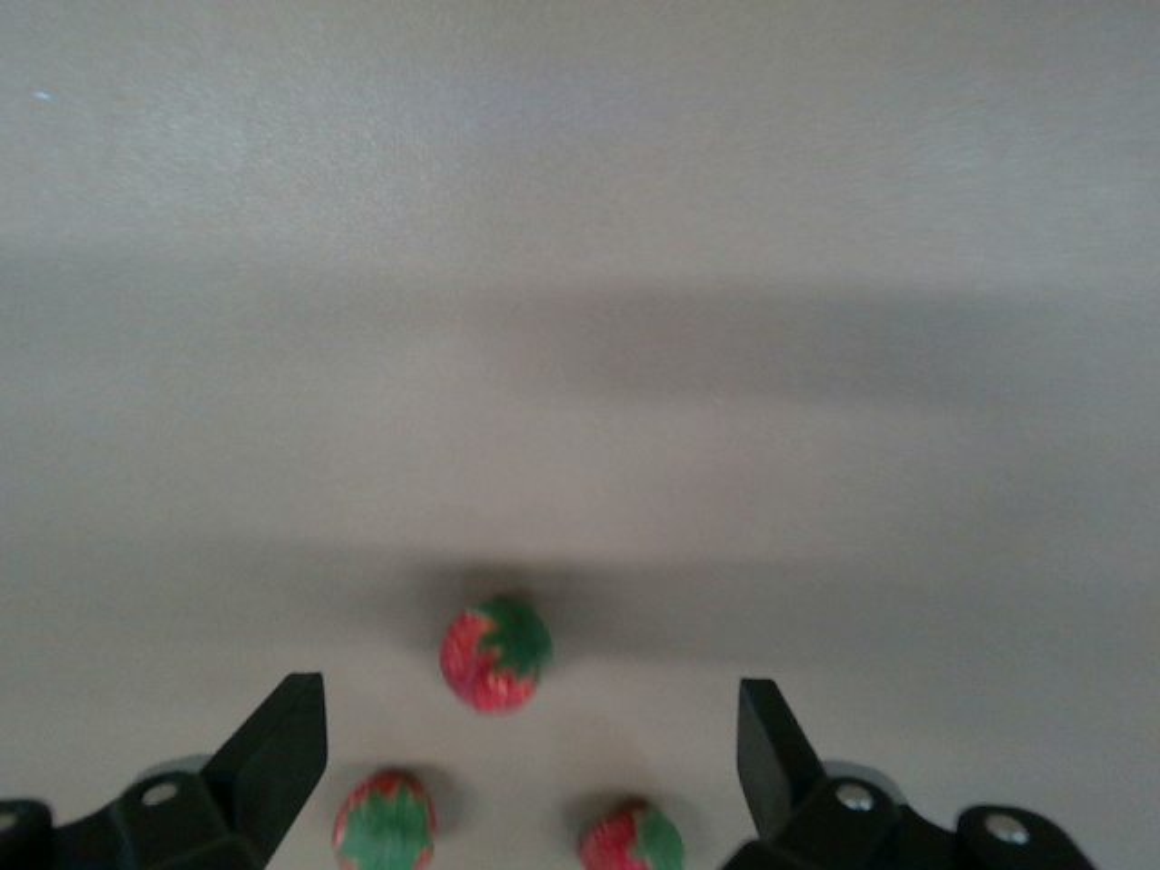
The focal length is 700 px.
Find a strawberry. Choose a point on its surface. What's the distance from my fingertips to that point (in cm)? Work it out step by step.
Where the fingertips would meet: at (538, 693), depth ≈ 16.4 cm
Strawberry: at (497, 644), depth ≈ 19.7 cm
Forward = object depth − fingertip depth = 19.7 − 16.4 = 3.3 cm
Right of the fingertips ≈ -1.4 cm
Down from the fingertips ≈ -0.2 cm
Distance = √(forward² + right² + down²) = √(3.3² + (-1.4)² + (-0.2)²) = 3.6 cm
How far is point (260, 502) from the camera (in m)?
0.205
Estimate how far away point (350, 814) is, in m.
0.220
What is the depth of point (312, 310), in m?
0.189
